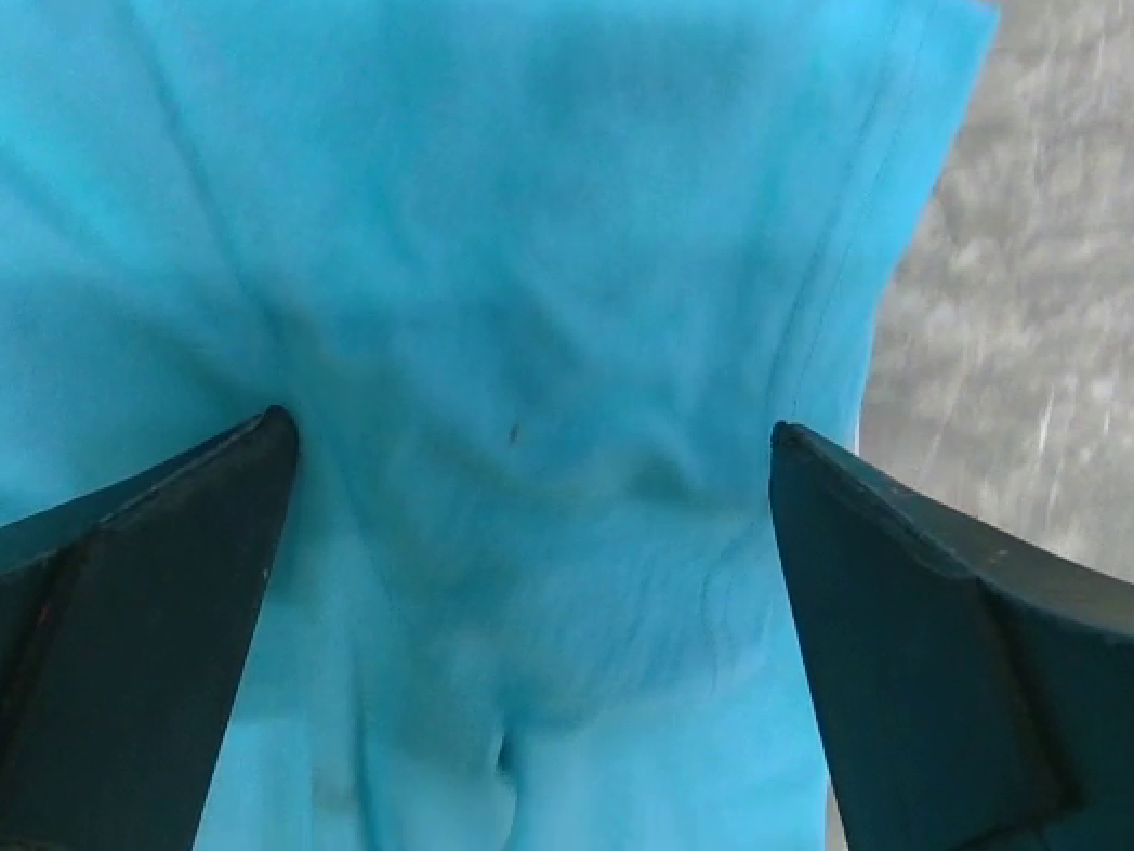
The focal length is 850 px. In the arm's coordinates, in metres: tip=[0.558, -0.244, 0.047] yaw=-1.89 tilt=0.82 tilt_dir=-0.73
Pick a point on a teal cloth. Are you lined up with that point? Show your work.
Teal cloth: pixel (500, 141)
Going straight down, the gripper lands at: (504, 420)
Offset right in the picture ≈ 0.000 m
Offset up in the picture ≈ 0.052 m
Picture right, in the arm's axes = (cos(yaw), sin(yaw)) = (cos(-1.89), sin(-1.89)) = (-0.314, -0.949)
Picture up, in the arm's axes = (-sin(yaw), cos(yaw)) = (0.949, -0.314)
Move = offset right * picture right + offset up * picture up = 0.000 * (-0.314, -0.949) + 0.052 * (0.949, -0.314) = (0.049, -0.016) m
New position = tip + move = (0.558, -0.244) + (0.049, -0.016) = (0.607, -0.260) m
Distance to move = sqrt(0.049^2 + (-0.016)^2) = 0.052 m
Lined up (within 0.02 m)? 0.052 >= 0.02, so no
